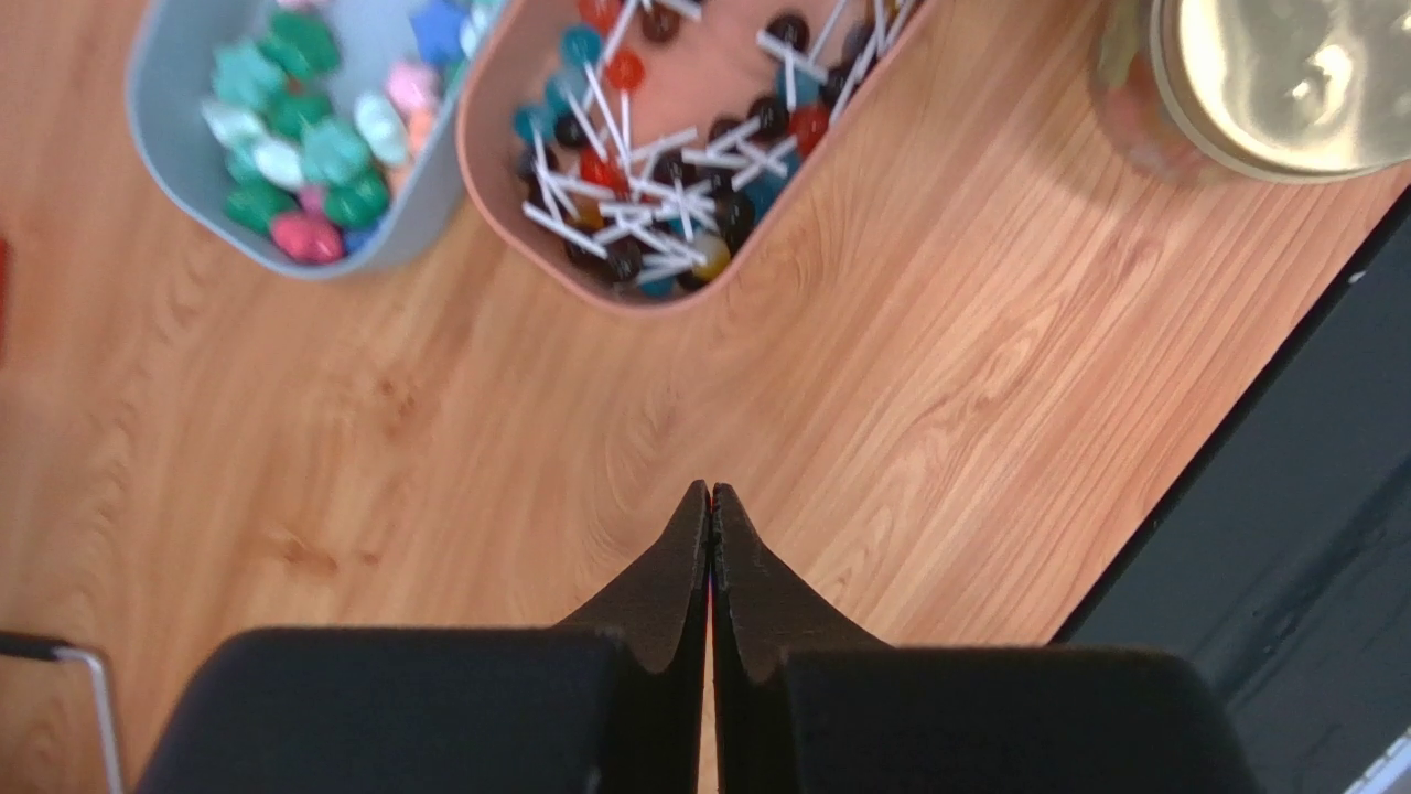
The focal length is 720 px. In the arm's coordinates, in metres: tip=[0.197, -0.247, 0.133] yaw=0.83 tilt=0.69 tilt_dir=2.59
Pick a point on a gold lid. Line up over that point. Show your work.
Gold lid: at (1285, 67)
Going straight down, the gripper lands at: (765, 389)
Error right in the picture ≈ 0.128 m
Error up in the picture ≈ 0.095 m
Picture right, in the arm's axes = (cos(yaw), sin(yaw)) = (cos(0.83), sin(0.83)) = (0.675, 0.738)
Picture up, in the arm's axes = (-sin(yaw), cos(yaw)) = (-0.738, 0.675)
Move = error right * picture right + error up * picture up = 0.128 * (0.675, 0.738) + 0.095 * (-0.738, 0.675) = (0.016, 0.159) m
Goal = tip + move = (0.197, -0.247) + (0.016, 0.159) = (0.213, -0.088) m
Distance to move = sqrt(0.016^2 + 0.159^2) = 0.160 m
Already lined up (within 0.02 m)? 0.160 >= 0.02, so no
